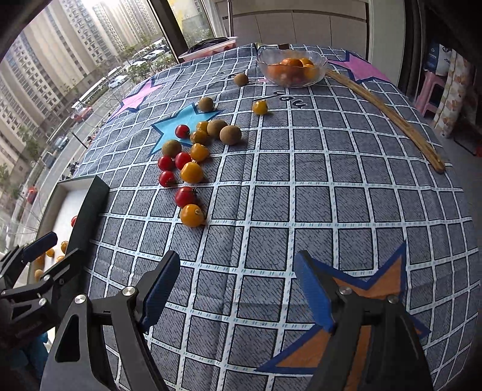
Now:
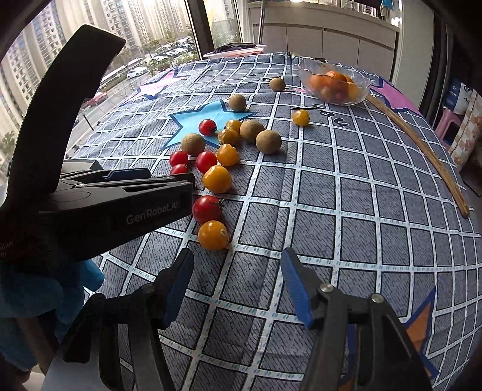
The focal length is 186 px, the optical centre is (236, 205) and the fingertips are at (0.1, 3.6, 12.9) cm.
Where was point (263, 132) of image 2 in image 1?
[225, 128]
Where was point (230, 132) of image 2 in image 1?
[200, 132]
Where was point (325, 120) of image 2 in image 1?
[284, 104]
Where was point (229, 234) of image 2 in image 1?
[203, 213]
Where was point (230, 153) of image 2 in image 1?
[200, 150]
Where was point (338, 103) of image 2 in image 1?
[297, 86]
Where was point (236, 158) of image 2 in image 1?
[206, 153]
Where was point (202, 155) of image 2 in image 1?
[179, 156]
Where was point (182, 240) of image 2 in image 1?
[171, 224]
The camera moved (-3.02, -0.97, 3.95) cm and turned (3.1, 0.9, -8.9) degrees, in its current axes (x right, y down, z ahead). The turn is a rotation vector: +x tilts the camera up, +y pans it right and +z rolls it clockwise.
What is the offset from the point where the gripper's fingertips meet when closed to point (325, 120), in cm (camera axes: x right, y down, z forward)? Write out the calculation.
In image 1: (284, 104)
Lens distortion: too large to triangulate
Estimated depth ~ 20.5 cm
Right of the camera ~ 11.7 cm
Down from the camera ~ -11.2 cm
From the fingertips = (right, down, depth) - fingertips = (11.7, -11.2, 20.5) - (0.1, 3.6, 12.9) = (11.6, -14.8, 7.6) cm
If I closed now, would that point be between the fingertips? no
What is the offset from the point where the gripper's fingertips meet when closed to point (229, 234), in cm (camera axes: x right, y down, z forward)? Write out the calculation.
In image 1: (203, 213)
Lens distortion: small
Without the rotation = (203, 213) rotated by (-3.1, -0.9, 8.9) degrees = (198, 218)
Parallax in x = 198 - 229 = -31 px
Pixels from centre = 198 - 236 = -38 px
Depth = (focal length * move right - pixels from centre * move ahead) / parallax = (186 * (-3.02) - (-38) * 3.95) / (-31) = (-561.72 - (-150.1)) / (-31) = -411.62 / (-31) = 13.3 cm
Right of the camera = (x - centre x) * depth / focal length = (229 - 236) * 13.3 / 186 = -0.5 cm
Down from the camera = (y - centre y) * depth / focal length = (234 - 205) * 13.3 / 186 = 2.1 cm
From the fingertips = (right, down, depth) - fingertips = (-0.5, 2.1, 13.3) - (0.1, 3.6, 12.9) = (-0.6, -1.5, 0.4) cm
If I closed now, would that point be between the fingertips? maybe
